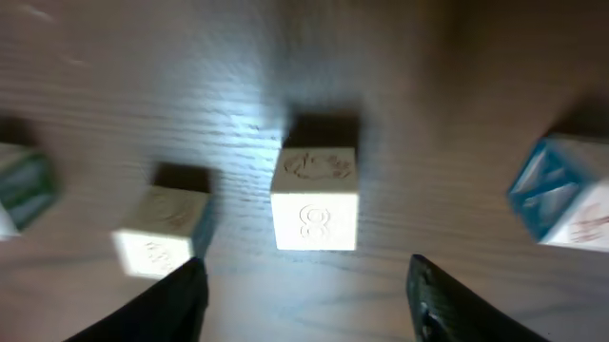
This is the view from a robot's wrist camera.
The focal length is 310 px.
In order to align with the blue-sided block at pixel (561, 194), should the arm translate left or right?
Right.
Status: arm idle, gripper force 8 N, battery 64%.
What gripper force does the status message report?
8 N
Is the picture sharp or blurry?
Somewhat blurry
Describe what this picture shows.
Several small blocks sit on a shiny dark brown surface, with two black gripper fingers at the bottom edge.
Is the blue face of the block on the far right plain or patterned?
Patterned
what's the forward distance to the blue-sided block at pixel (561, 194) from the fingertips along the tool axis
2.1 cm.
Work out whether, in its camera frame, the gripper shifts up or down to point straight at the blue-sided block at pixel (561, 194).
Up.
